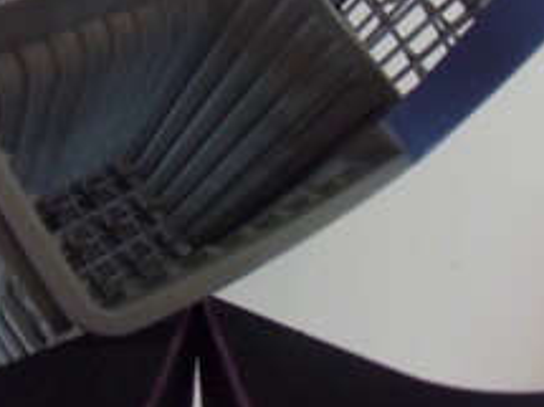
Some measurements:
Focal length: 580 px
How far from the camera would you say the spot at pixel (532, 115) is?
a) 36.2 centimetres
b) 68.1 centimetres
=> a
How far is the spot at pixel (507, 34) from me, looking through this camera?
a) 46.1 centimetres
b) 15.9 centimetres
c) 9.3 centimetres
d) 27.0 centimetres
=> c
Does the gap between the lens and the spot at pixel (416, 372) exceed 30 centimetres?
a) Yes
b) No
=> b
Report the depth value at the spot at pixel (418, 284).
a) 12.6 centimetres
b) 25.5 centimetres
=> b
